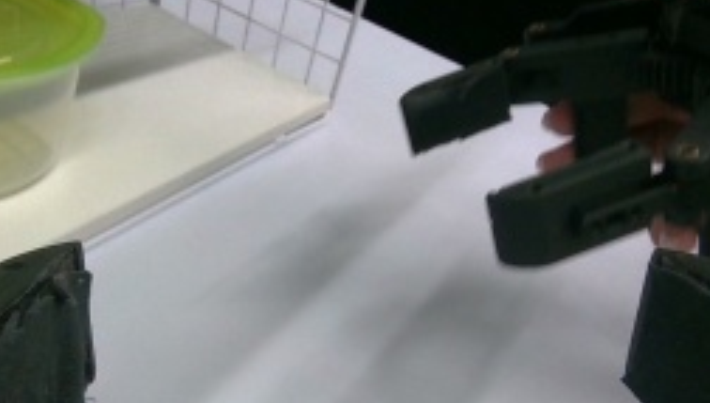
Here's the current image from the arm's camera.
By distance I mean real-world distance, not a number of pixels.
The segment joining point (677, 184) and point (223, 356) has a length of 15.6 cm.
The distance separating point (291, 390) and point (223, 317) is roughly 4.1 cm.
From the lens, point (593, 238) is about 16.1 cm away.
